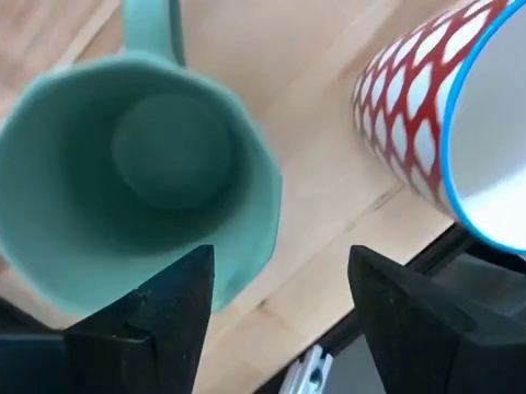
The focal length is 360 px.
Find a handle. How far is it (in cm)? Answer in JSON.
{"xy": [158, 22], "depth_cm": 10.3}
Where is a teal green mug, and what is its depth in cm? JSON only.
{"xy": [134, 174], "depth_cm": 20.0}
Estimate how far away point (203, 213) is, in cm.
19.7
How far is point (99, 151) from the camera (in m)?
0.173
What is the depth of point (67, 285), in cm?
11.8
